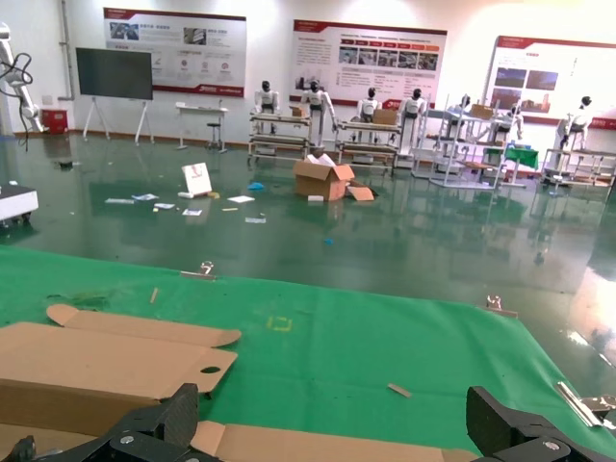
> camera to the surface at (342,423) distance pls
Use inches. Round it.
17
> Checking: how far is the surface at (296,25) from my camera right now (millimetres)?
4494
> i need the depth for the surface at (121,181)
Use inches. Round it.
158
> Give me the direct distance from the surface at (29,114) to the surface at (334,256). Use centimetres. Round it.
226
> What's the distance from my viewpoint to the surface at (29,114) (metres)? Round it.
2.49
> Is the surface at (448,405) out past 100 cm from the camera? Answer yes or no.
No
